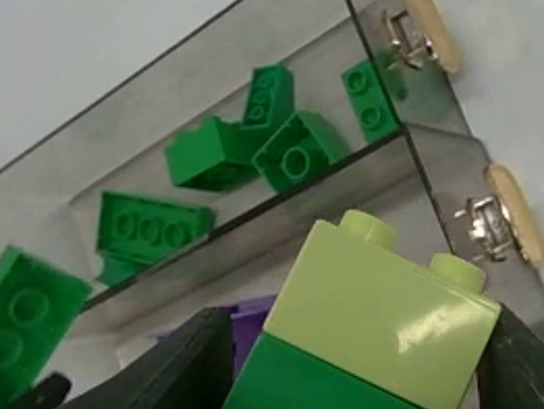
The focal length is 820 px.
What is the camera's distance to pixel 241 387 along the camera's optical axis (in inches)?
4.71

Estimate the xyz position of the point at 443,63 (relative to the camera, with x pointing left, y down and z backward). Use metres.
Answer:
(-0.062, -0.051, -0.293)

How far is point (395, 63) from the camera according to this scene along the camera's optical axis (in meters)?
0.29

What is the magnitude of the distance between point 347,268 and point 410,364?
17mm

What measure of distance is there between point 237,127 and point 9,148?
175 mm

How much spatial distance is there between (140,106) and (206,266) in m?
0.08

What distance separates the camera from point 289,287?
0.405 ft

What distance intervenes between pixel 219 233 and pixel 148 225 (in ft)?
0.32

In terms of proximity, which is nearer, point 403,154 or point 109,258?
point 403,154

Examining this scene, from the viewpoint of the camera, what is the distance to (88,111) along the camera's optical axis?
1.219 feet

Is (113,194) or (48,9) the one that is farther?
(48,9)

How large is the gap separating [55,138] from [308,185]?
0.14 m

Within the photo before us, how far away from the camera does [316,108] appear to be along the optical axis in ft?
1.21

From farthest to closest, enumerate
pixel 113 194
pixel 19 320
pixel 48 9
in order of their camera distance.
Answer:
pixel 48 9 → pixel 113 194 → pixel 19 320

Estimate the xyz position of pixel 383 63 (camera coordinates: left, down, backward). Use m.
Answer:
(-0.038, -0.048, -0.280)

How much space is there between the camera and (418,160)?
0.864 ft

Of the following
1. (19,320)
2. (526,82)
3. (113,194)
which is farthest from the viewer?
(113,194)

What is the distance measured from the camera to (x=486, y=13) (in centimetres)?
32.3

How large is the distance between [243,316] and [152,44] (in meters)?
0.17

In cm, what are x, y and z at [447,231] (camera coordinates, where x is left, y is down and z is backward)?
(-5.5, 0.8, -25.3)

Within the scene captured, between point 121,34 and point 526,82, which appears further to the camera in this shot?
point 121,34

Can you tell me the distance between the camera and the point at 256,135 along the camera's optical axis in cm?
36.9

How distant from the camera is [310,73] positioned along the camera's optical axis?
371 millimetres
